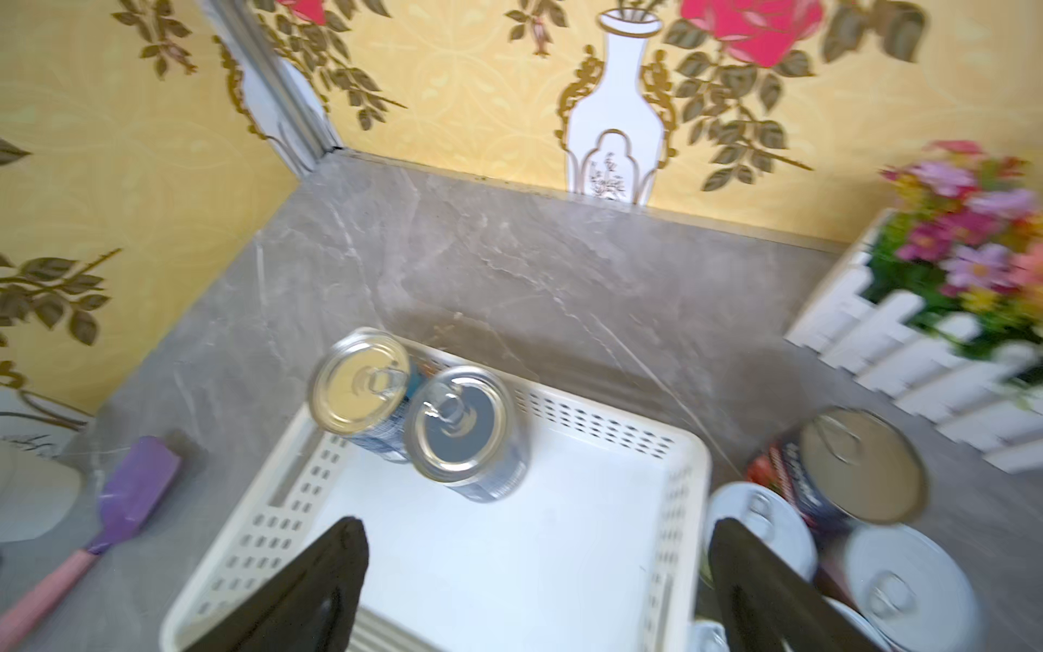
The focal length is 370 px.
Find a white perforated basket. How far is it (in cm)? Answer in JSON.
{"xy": [563, 566], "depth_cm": 32.2}
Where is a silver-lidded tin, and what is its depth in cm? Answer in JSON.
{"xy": [465, 442], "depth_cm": 27.2}
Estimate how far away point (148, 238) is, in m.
0.49
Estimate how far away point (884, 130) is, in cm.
37.4
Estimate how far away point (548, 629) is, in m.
0.30
